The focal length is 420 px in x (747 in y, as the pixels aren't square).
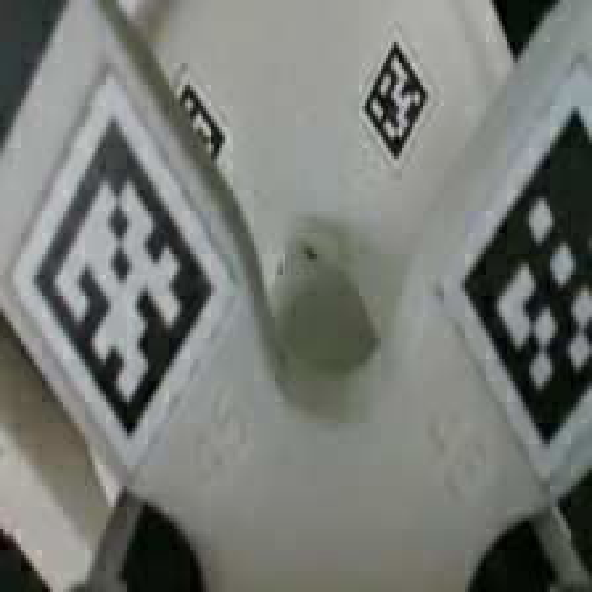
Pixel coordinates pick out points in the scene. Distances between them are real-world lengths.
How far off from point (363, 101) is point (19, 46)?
0.474ft

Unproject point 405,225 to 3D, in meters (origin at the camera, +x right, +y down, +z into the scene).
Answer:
(0.041, -0.014, 0.162)

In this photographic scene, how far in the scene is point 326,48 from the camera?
0.498 feet

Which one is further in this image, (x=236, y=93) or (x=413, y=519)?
(x=236, y=93)

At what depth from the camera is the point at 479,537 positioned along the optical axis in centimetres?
6.3

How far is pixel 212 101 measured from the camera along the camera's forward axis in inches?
6.06

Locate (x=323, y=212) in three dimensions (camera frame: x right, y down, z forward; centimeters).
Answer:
(0.9, -1.7, 16.1)

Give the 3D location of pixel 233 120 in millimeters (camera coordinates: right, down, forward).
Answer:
(-25, -36, 155)

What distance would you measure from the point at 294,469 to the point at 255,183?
0.345 ft

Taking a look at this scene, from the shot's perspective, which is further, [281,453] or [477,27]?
[477,27]

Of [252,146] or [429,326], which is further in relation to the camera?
[252,146]

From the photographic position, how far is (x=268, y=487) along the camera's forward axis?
0.205 ft

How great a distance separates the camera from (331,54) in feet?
0.499

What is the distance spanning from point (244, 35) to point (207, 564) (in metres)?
0.115

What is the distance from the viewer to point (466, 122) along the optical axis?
0.511 feet

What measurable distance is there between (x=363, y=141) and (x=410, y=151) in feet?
0.060

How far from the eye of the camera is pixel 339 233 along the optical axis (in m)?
0.163

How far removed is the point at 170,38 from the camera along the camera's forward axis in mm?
151

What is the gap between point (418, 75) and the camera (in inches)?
6.06
